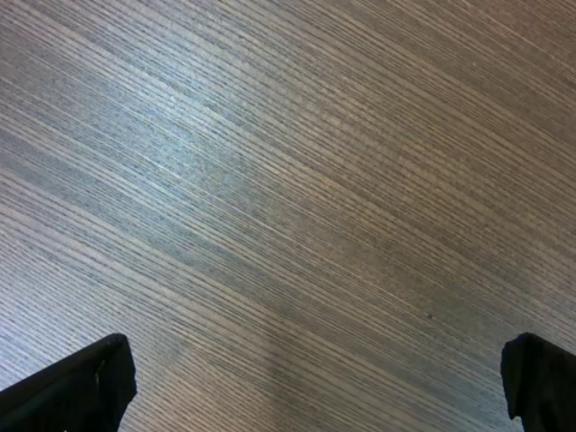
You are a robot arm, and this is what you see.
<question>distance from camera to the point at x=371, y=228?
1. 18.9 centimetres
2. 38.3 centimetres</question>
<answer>1. 18.9 centimetres</answer>
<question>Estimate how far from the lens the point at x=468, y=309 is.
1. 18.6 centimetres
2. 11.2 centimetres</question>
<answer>1. 18.6 centimetres</answer>
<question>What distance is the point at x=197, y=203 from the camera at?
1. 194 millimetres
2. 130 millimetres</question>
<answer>1. 194 millimetres</answer>
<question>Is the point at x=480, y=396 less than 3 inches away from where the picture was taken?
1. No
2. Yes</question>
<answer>1. No</answer>
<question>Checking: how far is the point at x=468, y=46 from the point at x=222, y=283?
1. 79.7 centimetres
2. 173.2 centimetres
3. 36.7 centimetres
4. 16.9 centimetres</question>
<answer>4. 16.9 centimetres</answer>
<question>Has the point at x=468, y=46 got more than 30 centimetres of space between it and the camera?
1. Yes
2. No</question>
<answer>2. No</answer>
